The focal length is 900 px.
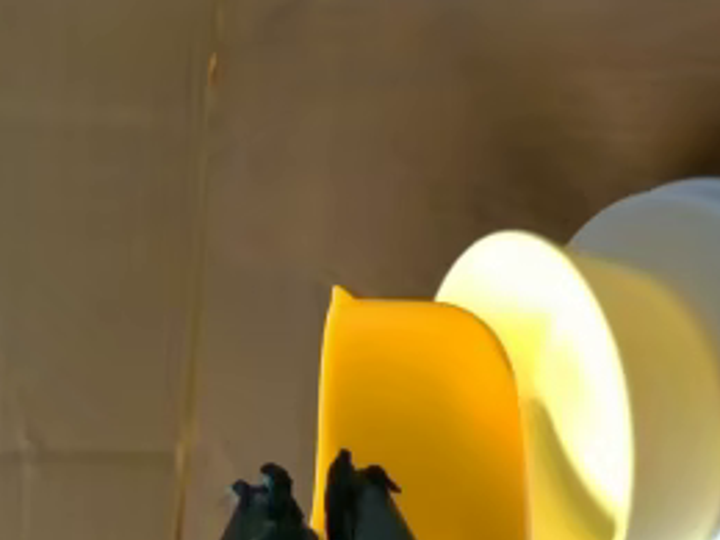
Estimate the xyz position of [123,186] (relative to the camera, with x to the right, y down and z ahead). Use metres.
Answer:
(-0.264, -0.093, 0.979)

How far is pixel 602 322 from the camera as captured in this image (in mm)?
244

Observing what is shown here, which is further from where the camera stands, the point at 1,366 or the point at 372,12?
the point at 1,366

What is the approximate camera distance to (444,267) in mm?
499

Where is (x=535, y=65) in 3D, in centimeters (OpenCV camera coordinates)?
(8.1, -9.6, 42.4)

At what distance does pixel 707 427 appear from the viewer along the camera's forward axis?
25.4cm

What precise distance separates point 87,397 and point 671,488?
33.52 inches

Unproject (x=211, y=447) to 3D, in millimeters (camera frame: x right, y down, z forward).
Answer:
(-156, 184, 939)

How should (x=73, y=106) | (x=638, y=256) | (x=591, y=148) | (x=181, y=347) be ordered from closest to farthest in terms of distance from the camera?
(x=638, y=256) → (x=591, y=148) → (x=73, y=106) → (x=181, y=347)

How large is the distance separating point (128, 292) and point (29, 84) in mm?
251

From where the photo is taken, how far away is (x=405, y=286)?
21.28 inches

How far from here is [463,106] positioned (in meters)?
0.486

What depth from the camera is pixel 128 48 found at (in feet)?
3.160

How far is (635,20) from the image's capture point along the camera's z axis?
36.3cm

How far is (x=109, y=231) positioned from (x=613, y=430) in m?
0.818

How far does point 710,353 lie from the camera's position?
0.266 metres

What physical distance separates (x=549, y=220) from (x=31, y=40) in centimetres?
70.6

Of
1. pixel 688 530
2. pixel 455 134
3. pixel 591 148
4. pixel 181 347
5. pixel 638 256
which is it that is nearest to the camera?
pixel 688 530

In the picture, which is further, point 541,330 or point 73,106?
point 73,106

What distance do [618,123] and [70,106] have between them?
72.1cm

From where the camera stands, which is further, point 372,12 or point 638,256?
point 372,12

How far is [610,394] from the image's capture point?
0.792 ft

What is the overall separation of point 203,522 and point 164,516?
11.2 centimetres
